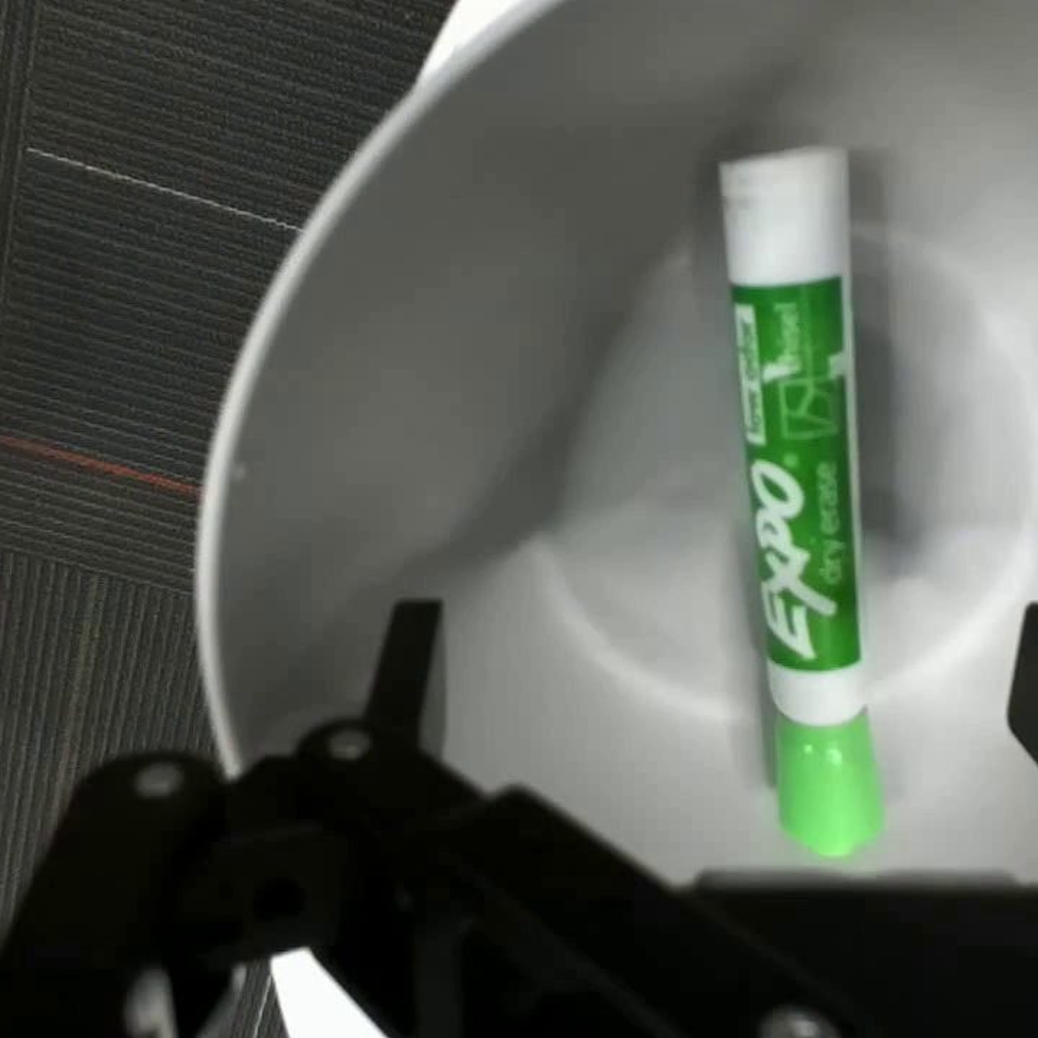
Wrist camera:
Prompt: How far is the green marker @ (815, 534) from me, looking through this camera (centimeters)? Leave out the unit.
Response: 16.6

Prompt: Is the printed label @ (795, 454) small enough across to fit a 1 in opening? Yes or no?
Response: Yes.

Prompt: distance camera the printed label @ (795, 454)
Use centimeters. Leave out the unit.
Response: 16.3

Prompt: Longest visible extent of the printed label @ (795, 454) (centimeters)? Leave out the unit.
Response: 6.3

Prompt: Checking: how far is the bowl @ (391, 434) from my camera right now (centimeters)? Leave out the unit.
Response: 15.5

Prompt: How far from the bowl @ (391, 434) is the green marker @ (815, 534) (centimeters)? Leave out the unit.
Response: 6.8

